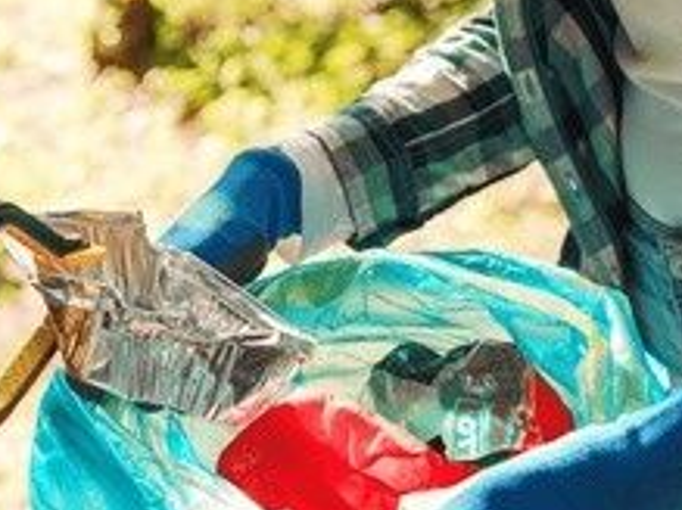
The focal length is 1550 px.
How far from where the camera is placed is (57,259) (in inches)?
47.5

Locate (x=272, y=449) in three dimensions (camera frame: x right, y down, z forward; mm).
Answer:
(-58, 163, 1293)

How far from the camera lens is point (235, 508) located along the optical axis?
104 centimetres

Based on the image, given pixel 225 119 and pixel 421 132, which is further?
pixel 225 119

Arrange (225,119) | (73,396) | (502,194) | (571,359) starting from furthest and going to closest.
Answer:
(225,119) > (502,194) > (571,359) > (73,396)

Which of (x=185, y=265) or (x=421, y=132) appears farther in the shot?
(x=421, y=132)

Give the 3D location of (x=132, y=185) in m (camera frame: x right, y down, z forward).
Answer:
(-0.75, -0.25, 5.51)

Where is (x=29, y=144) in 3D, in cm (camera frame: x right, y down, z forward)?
(-123, -44, 606)

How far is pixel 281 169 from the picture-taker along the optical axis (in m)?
1.42

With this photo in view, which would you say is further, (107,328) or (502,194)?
(502,194)

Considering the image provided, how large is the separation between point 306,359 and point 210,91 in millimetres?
4822

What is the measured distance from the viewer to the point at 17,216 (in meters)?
1.15

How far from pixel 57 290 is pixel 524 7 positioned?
50 centimetres

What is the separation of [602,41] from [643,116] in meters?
0.08

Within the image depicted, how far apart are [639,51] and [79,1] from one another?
6.35 meters

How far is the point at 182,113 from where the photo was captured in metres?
6.00

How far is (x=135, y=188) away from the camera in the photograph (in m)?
5.47

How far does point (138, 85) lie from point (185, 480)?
213 inches

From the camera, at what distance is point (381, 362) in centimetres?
142

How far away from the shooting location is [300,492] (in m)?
1.28

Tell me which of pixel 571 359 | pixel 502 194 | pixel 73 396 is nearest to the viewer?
pixel 73 396

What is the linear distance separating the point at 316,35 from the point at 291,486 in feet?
16.9

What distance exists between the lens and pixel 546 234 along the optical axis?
4.48 meters
